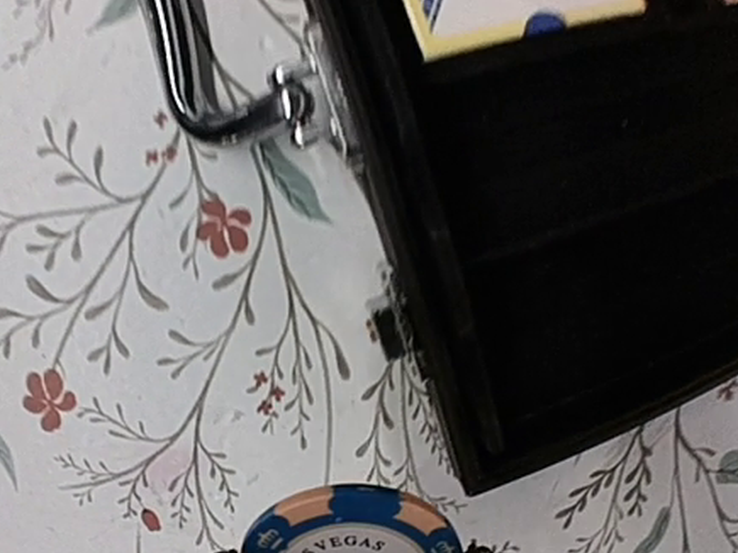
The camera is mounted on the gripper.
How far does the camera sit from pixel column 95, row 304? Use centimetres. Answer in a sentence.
From the lens, pixel column 95, row 304 is about 14.7 cm away.
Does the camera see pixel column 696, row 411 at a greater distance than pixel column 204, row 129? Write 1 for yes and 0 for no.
1
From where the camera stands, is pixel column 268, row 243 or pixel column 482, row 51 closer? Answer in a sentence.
Between pixel column 268, row 243 and pixel column 482, row 51, the one closer to the camera is pixel column 482, row 51.
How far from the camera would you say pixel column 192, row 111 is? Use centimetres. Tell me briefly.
Pixel column 192, row 111 is at a depth of 13.3 cm.
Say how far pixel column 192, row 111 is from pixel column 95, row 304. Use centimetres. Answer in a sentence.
Measured point to point, pixel column 192, row 111 and pixel column 95, row 304 are 6.0 cm apart.
